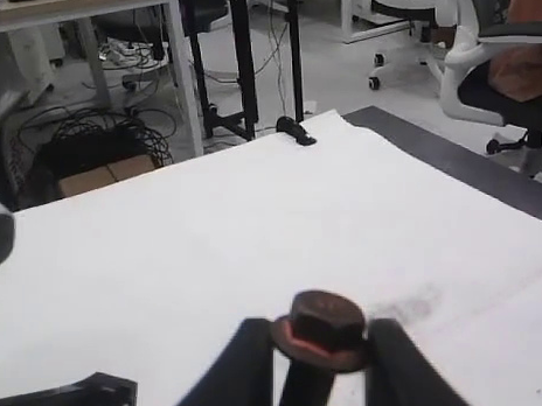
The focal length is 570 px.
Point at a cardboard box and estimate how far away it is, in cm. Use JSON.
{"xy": [76, 184], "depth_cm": 181.8}
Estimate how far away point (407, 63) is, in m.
3.18
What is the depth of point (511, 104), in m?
1.66
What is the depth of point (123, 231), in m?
0.59
